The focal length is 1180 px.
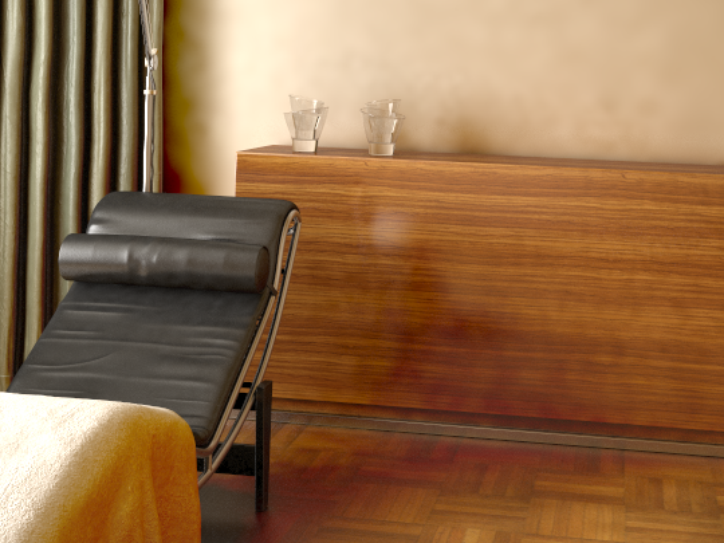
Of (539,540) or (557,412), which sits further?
(557,412)

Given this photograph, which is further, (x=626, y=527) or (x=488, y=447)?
(x=488, y=447)

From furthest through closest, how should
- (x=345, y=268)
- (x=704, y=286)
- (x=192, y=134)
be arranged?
(x=192, y=134) → (x=345, y=268) → (x=704, y=286)

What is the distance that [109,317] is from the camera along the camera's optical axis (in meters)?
3.28

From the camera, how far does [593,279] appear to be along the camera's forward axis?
377cm

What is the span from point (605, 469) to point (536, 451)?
25 cm

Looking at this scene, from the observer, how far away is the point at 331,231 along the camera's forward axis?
3933 mm

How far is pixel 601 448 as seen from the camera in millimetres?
3855

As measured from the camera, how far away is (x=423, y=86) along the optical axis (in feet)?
13.9

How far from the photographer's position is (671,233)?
369 cm

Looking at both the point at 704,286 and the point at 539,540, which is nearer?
the point at 539,540

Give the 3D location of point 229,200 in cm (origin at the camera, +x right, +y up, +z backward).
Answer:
(-38, 21, -347)

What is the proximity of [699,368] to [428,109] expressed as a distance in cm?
131

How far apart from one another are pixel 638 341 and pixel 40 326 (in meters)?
1.99

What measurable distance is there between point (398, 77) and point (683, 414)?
153 cm

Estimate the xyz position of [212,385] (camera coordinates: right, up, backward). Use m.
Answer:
(-0.37, -0.28, -3.04)

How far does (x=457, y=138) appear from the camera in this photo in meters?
4.23

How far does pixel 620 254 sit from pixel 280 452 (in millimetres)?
1221

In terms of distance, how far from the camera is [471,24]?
164 inches

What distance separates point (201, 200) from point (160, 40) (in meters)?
0.97

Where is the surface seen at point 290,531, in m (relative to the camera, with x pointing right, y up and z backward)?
(-0.18, -0.66, -3.17)

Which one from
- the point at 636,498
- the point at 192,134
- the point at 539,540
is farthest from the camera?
the point at 192,134

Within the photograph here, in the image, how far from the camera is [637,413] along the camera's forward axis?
3806mm
